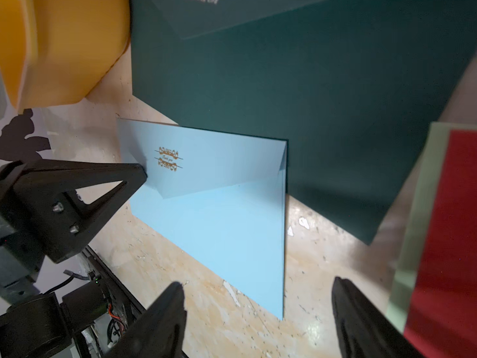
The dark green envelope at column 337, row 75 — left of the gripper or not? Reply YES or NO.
NO.
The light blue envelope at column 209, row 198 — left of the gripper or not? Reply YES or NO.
YES.
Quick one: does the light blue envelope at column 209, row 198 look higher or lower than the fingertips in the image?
Higher.
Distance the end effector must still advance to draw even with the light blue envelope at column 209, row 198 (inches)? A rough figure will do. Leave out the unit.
3
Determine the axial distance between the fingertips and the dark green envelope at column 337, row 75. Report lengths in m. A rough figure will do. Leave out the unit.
0.03
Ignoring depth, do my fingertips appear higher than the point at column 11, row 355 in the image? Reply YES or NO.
YES.
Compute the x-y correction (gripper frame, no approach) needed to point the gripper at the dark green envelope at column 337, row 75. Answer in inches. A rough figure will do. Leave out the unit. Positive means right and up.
(1, 3)
